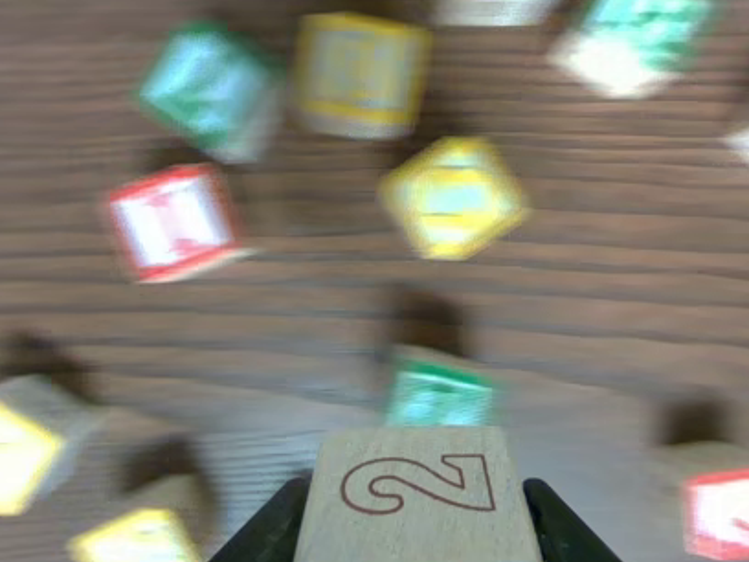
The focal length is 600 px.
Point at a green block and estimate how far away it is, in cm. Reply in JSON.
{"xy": [443, 395], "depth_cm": 19.3}
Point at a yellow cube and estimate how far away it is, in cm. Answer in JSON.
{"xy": [364, 54], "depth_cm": 18.2}
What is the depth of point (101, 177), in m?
0.21
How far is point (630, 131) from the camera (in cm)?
22.0
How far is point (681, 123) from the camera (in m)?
0.22
